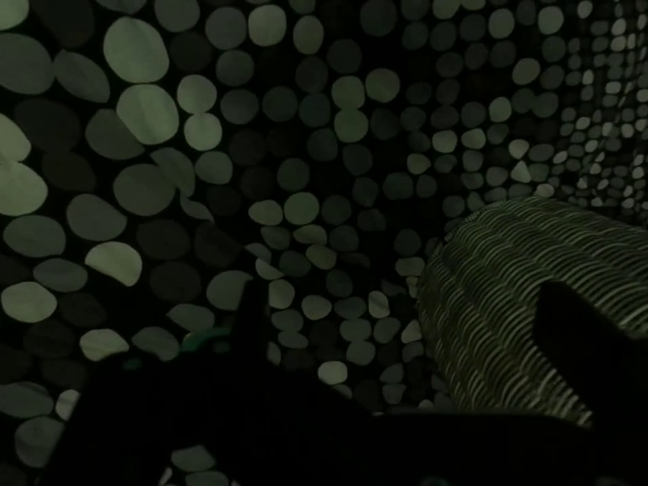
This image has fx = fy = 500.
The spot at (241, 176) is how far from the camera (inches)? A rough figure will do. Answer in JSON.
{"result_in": 16}
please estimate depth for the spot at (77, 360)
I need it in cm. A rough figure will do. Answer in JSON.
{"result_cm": 44}
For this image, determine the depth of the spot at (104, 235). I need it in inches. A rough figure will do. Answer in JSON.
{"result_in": 16}
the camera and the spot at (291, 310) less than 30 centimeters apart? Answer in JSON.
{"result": false}
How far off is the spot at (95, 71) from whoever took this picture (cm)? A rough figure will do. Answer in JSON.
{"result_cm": 35}
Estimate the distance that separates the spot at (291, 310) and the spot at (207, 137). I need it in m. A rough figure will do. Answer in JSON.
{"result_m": 0.18}
